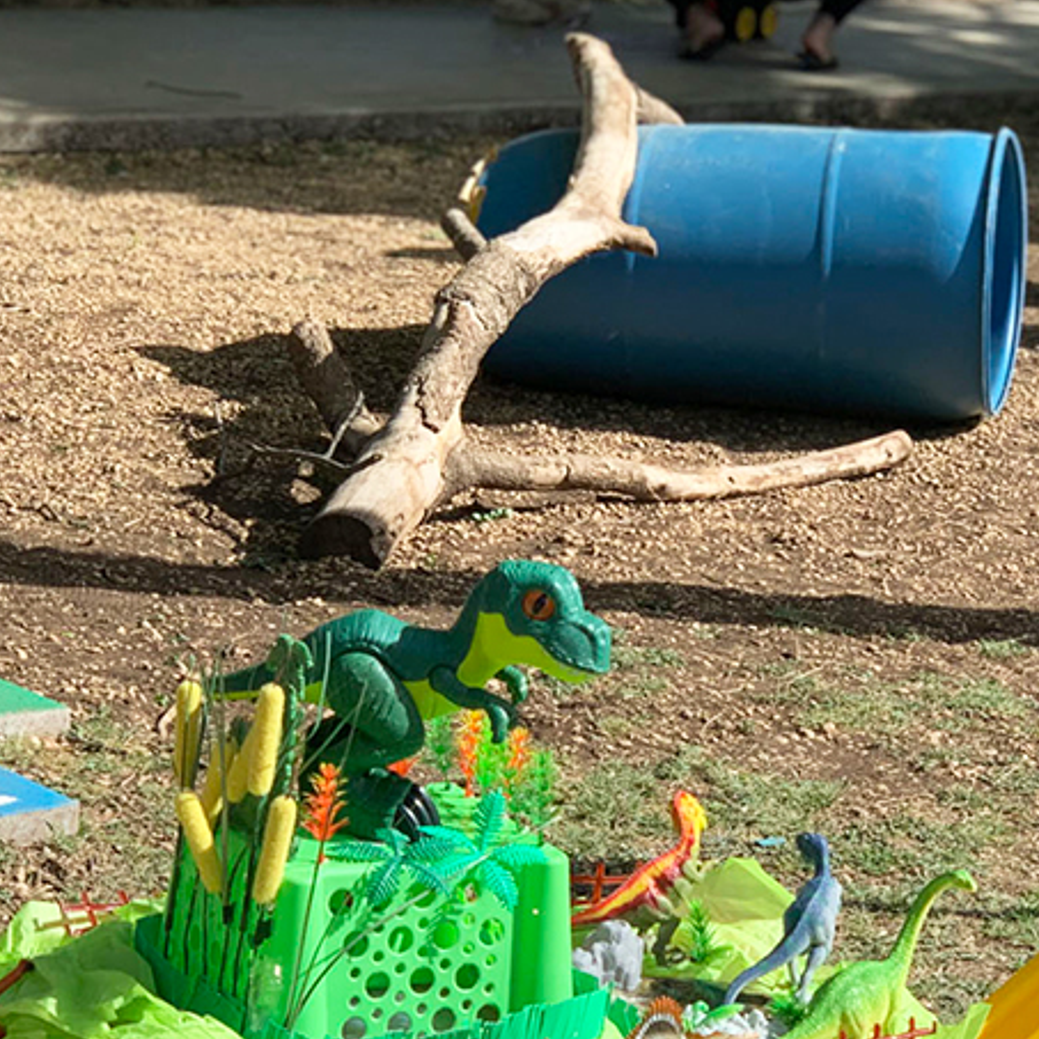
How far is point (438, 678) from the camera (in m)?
2.764
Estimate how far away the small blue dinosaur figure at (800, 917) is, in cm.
283.8
